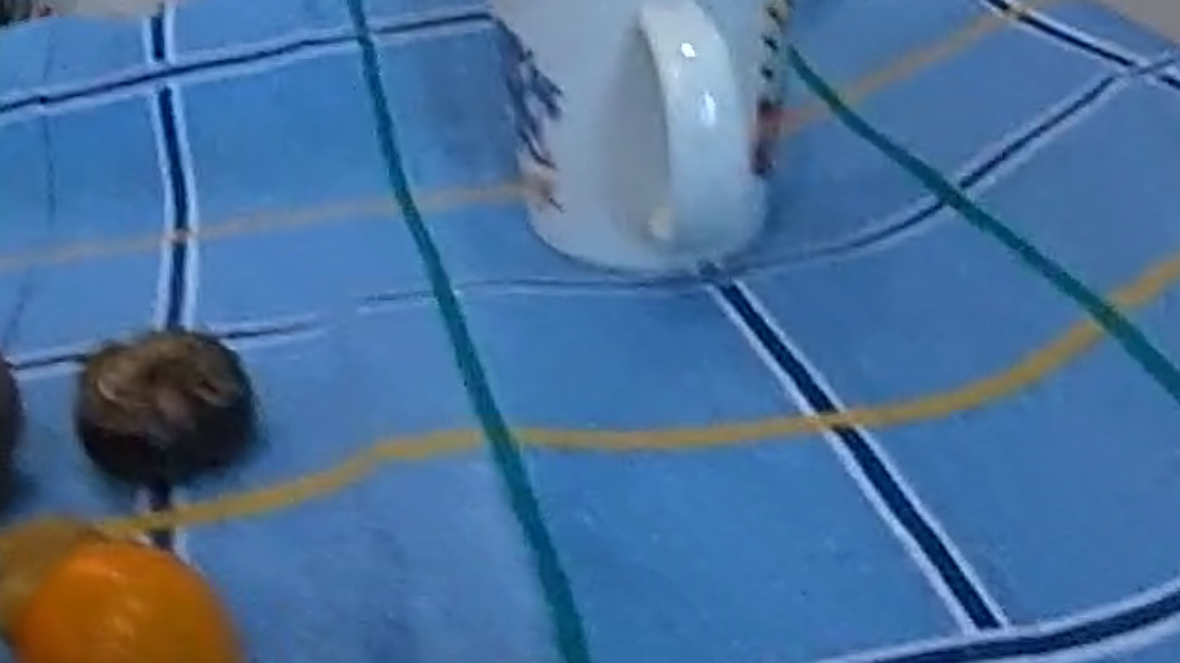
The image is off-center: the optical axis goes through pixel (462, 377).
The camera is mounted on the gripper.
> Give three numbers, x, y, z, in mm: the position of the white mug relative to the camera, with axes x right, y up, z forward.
(53, 101, 282)
